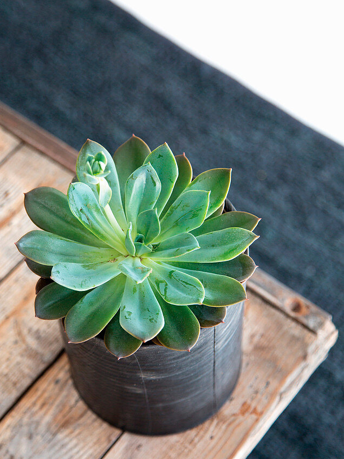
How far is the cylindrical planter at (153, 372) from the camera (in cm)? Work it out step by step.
Endpoints: (72, 381), (242, 362)
True span ≈ 12.9 cm
Span in the image = sqrt((242 - 72)^2 + (381 - 362)^2) = 171 px
Focal length ≈ 1470 px
Depth = focal length * true span / span in the image = 1470 * 12.9 / 171 = 110.9 cm
